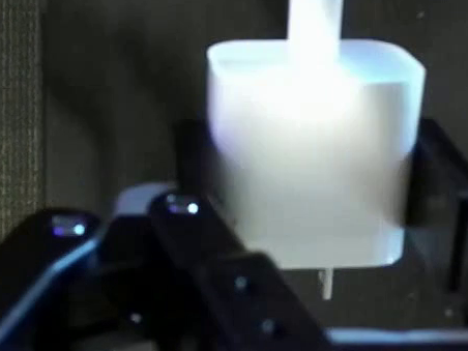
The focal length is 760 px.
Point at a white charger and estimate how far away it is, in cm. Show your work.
Pixel: (317, 92)
Opposite edges: (213, 140), (415, 140)
Size in the image = 415 - 213 = 202 px
Real size ≈ 4.2 cm
Depth = focal length × real size / size in the image = 760 × 4.2 / 202 = 15.8 cm
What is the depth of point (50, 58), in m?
0.237
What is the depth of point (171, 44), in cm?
24.3
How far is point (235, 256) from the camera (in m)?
0.104
